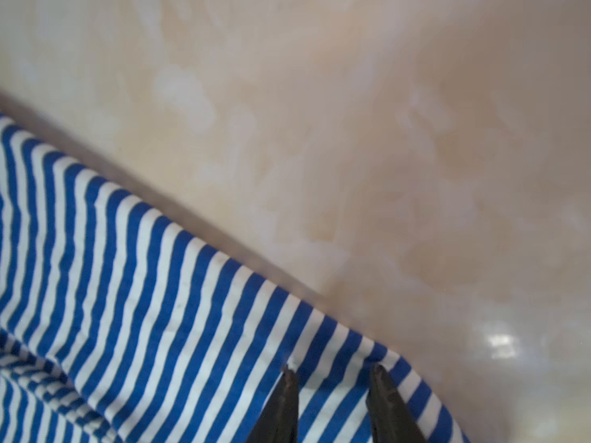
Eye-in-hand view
[INFO] the striped fabric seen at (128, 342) camera distance: 11.3 cm
[INFO] the striped fabric side relative to gripper (left/right): left
